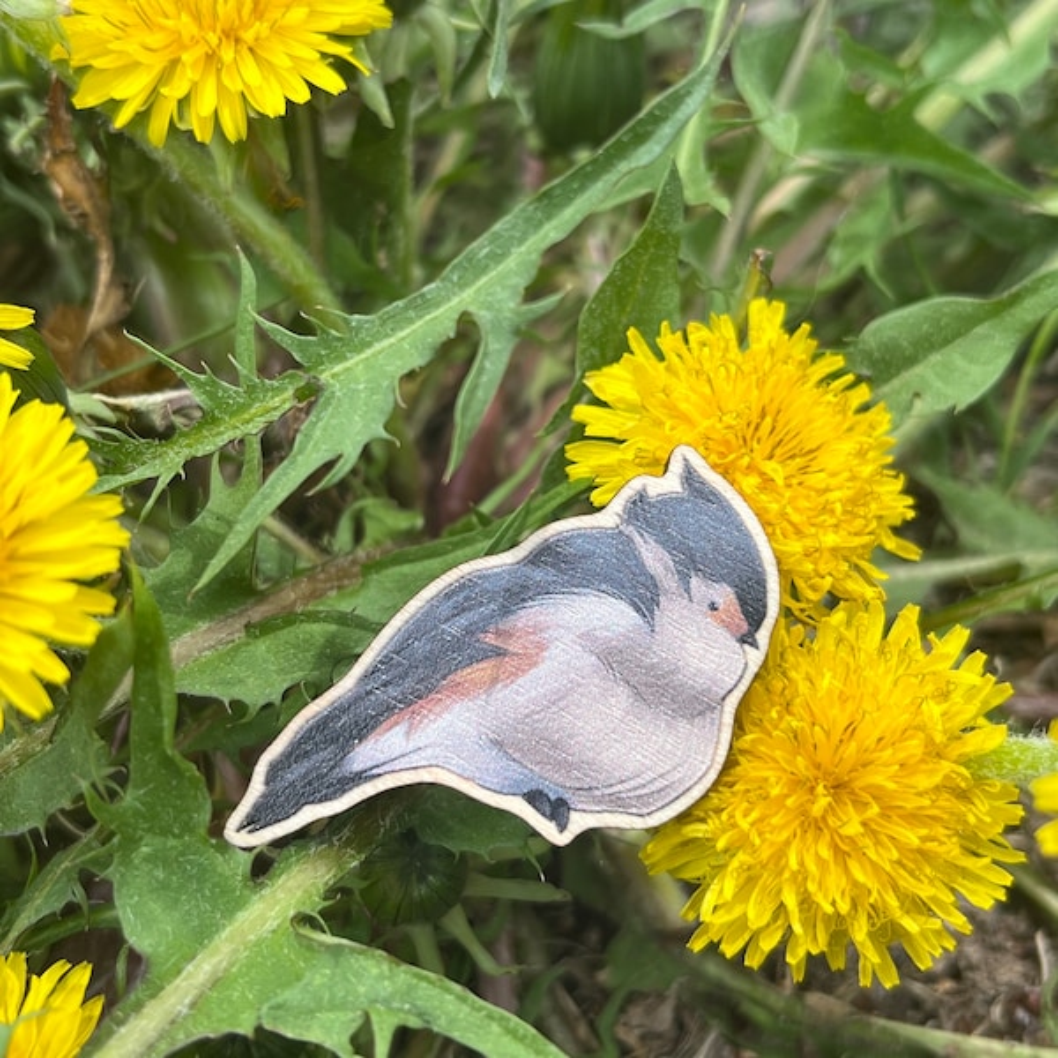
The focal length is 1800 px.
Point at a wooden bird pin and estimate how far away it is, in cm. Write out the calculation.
Pixel: (552, 674)
Opposite edges: (230, 822), (774, 568)
Apparent size = sqrt((774 - 230)**2 + (822 - 568)**2) = 600 px
Physical size ~ 5.5 cm
Distance = focal length * physical size / apparent size = 1800 * 5.5 / 600 = 16.5 cm
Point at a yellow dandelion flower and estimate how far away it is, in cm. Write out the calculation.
Pixel: (849, 801)
Opposite edges: (753, 963), (954, 628)
Apparent size = sqrt((954 - 753)**2 + (963 - 628)**2) = 391 px
Physical size ~ 3.5 cm
Distance = focal length * physical size / apparent size = 1800 * 3.5 / 391 = 16.1 cm
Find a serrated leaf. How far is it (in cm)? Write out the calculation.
Pixel: (402, 330)
Opposite edges: (101, 484), (725, 44)
Apparent size = sqrt((725 - 101)**2 + (484 - 44)**2) = 764 px
Physical size ~ 8.0 cm
Distance = focal length * physical size / apparent size = 1800 * 8.0 / 764 = 18.8 cm
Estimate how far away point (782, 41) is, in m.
0.244
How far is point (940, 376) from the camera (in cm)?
19.7
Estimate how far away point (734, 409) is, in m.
0.170
